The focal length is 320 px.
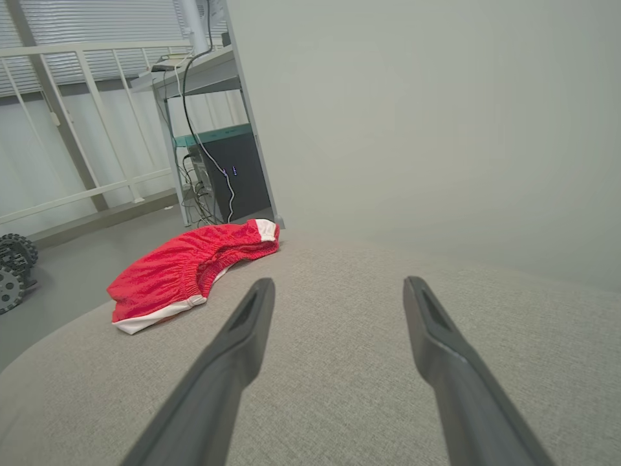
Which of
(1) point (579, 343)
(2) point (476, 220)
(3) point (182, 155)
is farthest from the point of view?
(3) point (182, 155)

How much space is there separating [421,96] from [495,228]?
29.5 centimetres

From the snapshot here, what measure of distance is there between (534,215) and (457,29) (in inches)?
13.65

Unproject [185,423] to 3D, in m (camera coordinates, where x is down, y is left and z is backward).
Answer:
(0.035, 0.023, -0.058)

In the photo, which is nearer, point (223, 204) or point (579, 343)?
point (579, 343)

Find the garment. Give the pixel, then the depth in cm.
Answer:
(191,268), 41.2 cm

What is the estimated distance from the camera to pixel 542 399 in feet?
0.614

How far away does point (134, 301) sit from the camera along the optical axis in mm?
384

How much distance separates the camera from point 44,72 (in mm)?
2111

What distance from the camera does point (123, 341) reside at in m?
0.360

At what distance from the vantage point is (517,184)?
554 millimetres

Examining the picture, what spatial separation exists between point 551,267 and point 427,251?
0.250 meters

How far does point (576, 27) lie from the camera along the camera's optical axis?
0.427 meters

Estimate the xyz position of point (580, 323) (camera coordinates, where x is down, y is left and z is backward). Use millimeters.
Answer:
(77, -229, -247)

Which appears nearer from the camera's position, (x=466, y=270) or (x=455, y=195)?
(x=466, y=270)

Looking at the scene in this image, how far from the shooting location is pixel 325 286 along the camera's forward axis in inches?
14.74

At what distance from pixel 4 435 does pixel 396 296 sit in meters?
0.396

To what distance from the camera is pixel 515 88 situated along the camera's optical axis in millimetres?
507
